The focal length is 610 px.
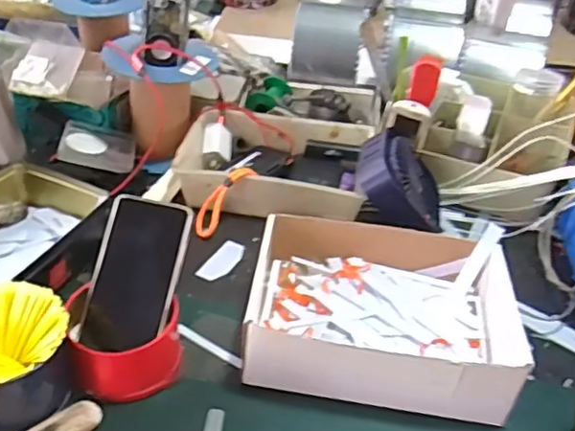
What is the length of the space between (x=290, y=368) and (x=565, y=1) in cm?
122.2

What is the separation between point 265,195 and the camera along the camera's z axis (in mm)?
761

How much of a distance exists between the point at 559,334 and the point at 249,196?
379mm

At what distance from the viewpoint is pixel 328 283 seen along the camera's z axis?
0.645 meters

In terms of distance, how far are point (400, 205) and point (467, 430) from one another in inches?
10.53

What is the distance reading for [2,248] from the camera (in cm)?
65.2

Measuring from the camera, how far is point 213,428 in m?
0.522

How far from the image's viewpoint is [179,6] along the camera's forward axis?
77.1 cm

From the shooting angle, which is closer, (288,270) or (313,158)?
(288,270)

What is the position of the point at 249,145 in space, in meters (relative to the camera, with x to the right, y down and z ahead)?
(-0.055, -0.102, 0.880)

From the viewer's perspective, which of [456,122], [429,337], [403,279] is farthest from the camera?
[456,122]

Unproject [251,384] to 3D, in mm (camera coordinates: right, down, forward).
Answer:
(-33, 156, 555)

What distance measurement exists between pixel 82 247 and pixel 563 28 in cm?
122.6

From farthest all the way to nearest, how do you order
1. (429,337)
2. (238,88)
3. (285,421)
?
(238,88)
(429,337)
(285,421)

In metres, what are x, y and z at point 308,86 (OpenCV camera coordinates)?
(0.033, -0.211, 1.008)

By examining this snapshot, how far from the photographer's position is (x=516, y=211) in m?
0.800

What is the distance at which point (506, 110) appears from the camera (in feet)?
2.805

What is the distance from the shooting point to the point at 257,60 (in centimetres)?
108.5

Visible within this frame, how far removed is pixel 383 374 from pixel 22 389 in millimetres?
308

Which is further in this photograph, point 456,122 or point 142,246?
point 456,122

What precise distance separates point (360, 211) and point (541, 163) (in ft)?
0.858

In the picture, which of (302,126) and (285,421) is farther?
(302,126)

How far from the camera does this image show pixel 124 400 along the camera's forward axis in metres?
0.531
